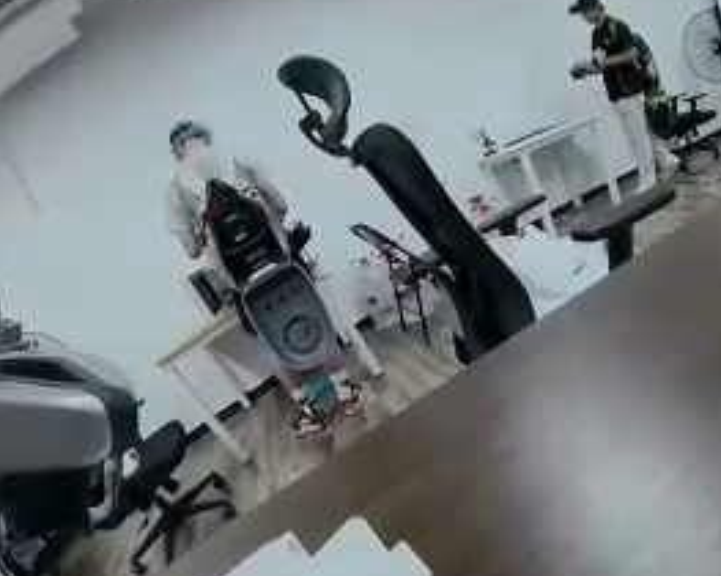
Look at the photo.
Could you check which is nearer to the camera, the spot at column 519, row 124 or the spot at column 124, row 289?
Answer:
The spot at column 124, row 289
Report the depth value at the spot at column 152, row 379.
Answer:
Roughly 2.90 meters
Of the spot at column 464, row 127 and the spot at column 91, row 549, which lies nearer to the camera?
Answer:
The spot at column 91, row 549
